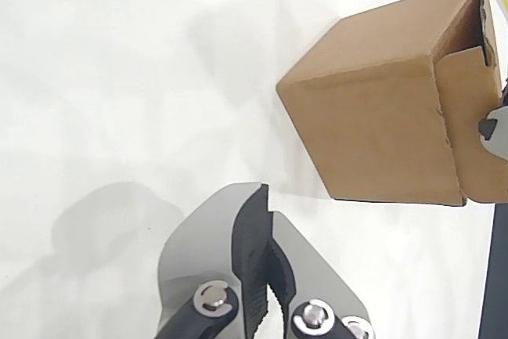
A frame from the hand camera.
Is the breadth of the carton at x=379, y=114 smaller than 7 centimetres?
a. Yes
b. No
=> b. No
